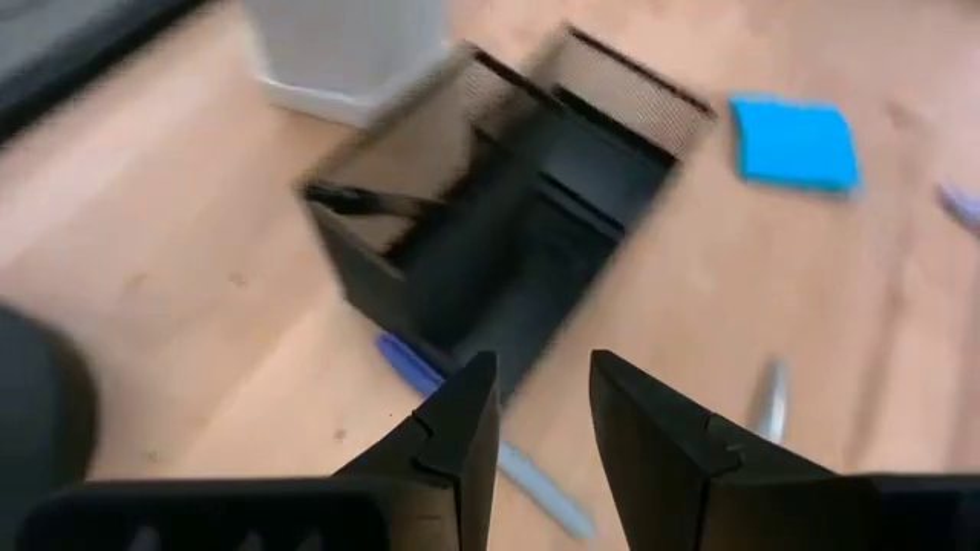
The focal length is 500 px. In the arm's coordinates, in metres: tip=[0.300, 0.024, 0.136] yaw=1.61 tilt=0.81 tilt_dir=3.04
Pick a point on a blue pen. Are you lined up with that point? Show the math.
Blue pen: pixel (409, 365)
Going straight down, the gripper lands at: (475, 450)
Error right in the picture ≈ -0.033 m
Error up in the picture ≈ 0.040 m
Picture right, in the arm's axes = (cos(yaw), sin(yaw)) = (cos(1.61), sin(1.61)) = (-0.039, 0.999)
Picture up, in the arm's axes = (-sin(yaw), cos(yaw)) = (-0.999, -0.039)
Move = error right × picture right + error up × picture up = -0.033 × (-0.039, 0.999) + 0.040 × (-0.999, -0.039) = (-0.039, -0.035) m
Target = tip + move = (0.300, 0.024) + (-0.039, -0.035) = (0.261, -0.011) m
Length of the move = √((-0.039)² + (-0.035)²) = 0.052 m
Lined up (within 0.02 m)? 0.052 ≥ 0.02, so no
